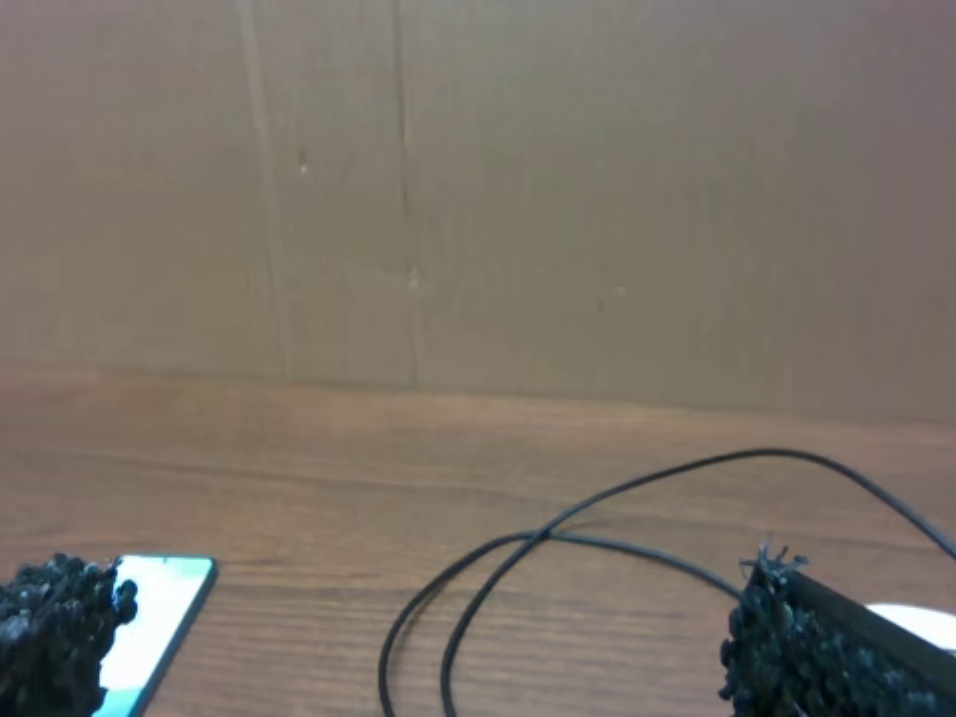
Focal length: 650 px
What forward advance puts the fingertips level with the phone seen at x=172, y=578? Measure in centimeters. Roughly is fine. Digits only.
26
Please say if the phone seen at x=172, y=578 is on the left or right of the tool.
left
